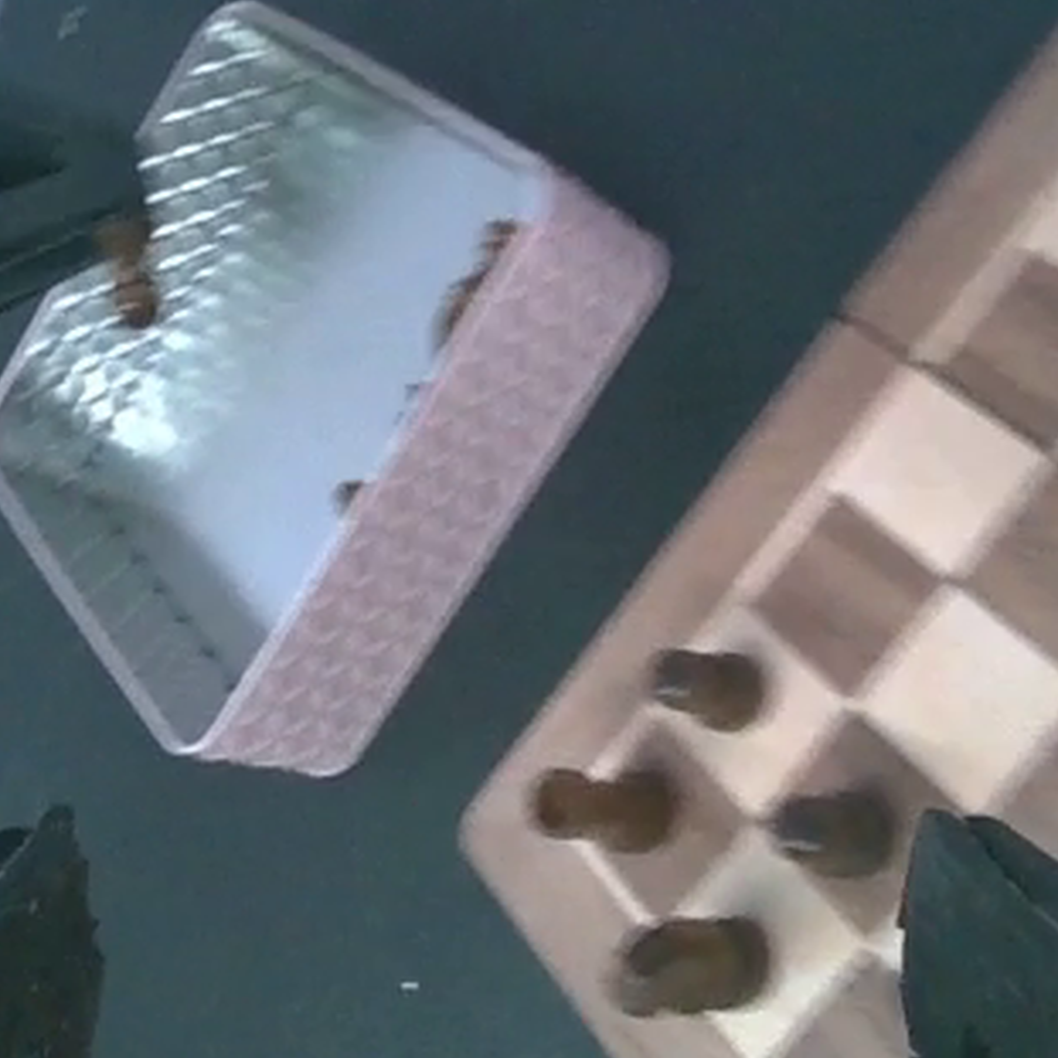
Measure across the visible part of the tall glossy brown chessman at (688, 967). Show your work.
Real size: about 1.5 cm
Opposite edges: (688, 920), (688, 1012)
Apparent size = 1012 - 920 = 92 px
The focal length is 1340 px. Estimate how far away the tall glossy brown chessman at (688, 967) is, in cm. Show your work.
Depth = focal length * real size / apparent size = 1340 * 1.5 / 92 = 21.8 cm
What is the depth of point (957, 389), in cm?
25.4
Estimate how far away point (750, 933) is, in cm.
24.7
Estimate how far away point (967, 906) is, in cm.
8.3
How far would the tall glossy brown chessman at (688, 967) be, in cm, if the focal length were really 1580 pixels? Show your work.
Depth = focal length * real size / apparent size = 1580 * 1.5 / 92 = 25.8 cm
